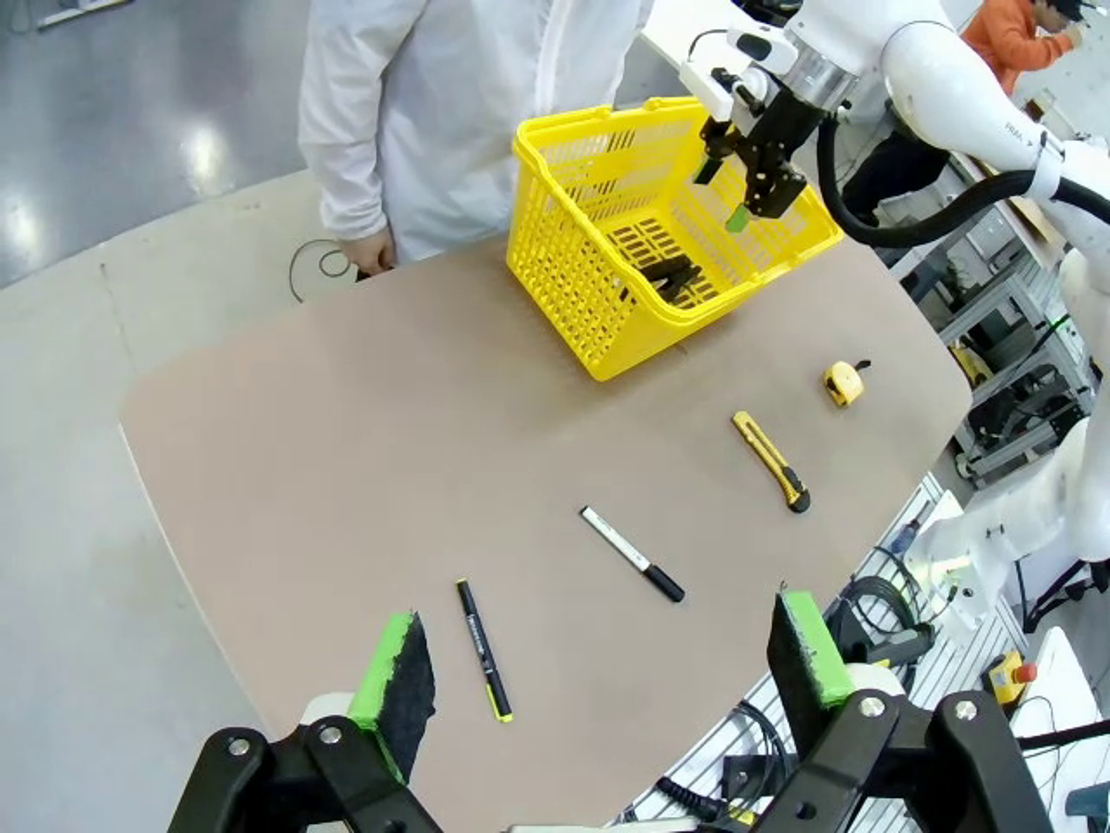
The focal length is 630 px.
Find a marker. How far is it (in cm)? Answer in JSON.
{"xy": [652, 573], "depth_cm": 61.1}
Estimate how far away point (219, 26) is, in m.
2.009
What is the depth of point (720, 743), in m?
0.704
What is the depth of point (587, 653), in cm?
56.1
